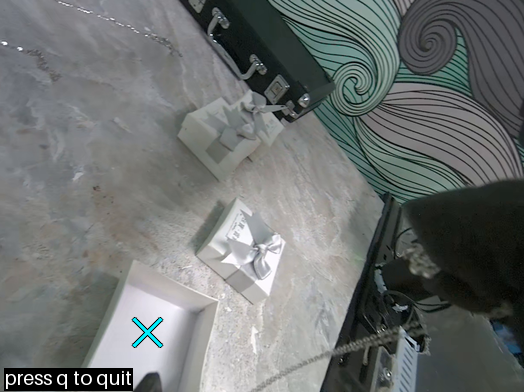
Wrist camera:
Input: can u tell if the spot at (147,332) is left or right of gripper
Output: Left
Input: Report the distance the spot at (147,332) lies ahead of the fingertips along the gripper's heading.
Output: About 91 mm
